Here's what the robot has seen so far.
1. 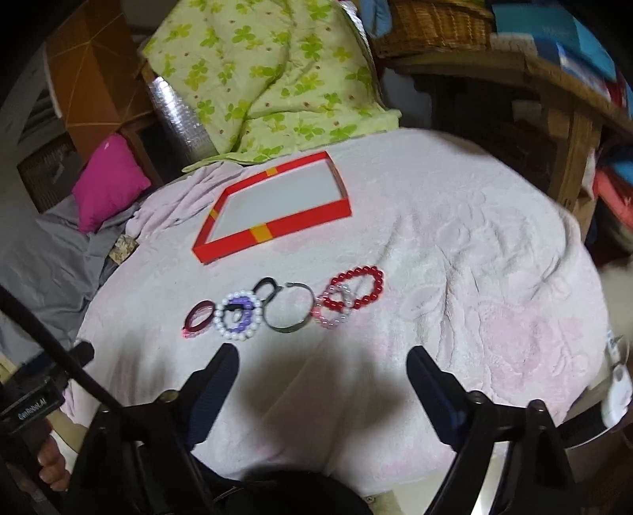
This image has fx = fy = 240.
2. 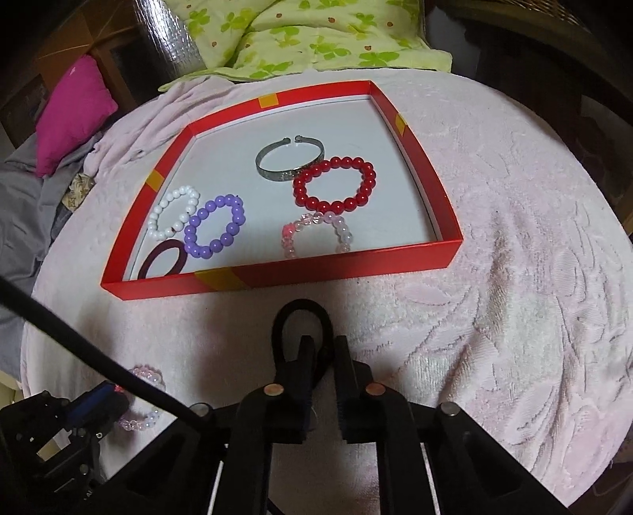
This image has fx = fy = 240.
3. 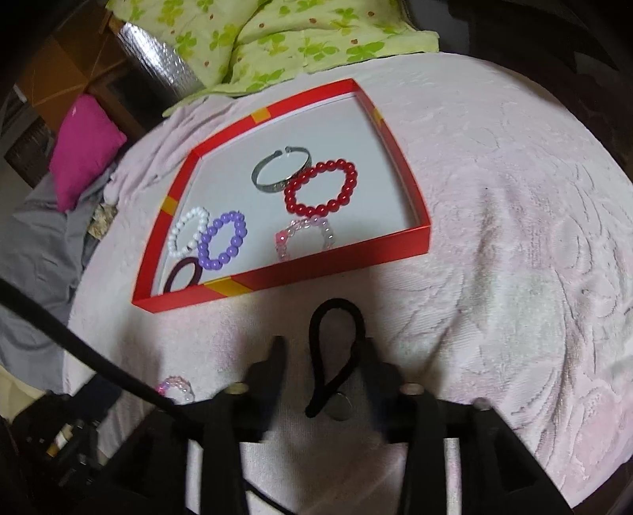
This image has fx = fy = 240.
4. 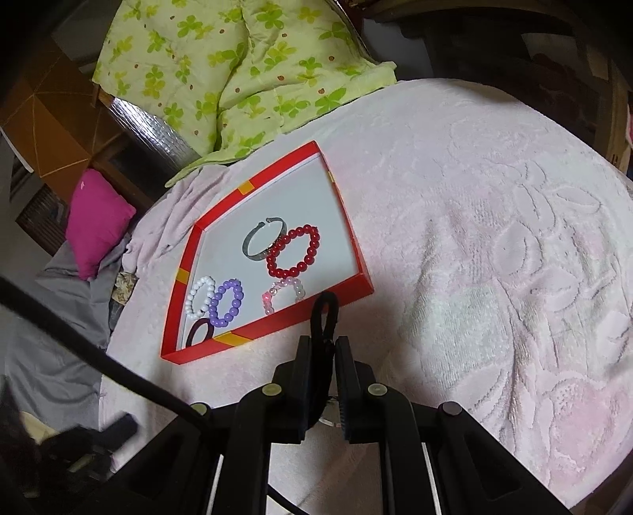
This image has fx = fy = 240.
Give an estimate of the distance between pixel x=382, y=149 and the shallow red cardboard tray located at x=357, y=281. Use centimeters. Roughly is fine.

Approx. 22 centimetres

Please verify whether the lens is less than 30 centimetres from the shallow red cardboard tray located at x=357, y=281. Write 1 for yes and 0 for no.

1

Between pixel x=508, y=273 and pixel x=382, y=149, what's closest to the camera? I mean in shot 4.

Pixel x=508, y=273

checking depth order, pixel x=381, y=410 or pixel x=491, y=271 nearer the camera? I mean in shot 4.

Pixel x=381, y=410

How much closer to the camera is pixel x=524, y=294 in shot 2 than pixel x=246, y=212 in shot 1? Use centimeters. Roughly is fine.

33 centimetres

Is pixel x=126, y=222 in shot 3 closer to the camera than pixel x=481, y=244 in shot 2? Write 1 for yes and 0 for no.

0

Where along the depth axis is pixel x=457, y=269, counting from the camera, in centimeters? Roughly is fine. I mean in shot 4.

Approx. 17 centimetres

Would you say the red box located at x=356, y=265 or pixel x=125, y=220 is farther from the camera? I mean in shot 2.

Pixel x=125, y=220

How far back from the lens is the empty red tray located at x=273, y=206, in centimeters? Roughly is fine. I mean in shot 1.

Approx. 44 centimetres

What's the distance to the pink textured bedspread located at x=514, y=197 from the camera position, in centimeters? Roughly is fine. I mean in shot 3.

Approx. 14 centimetres

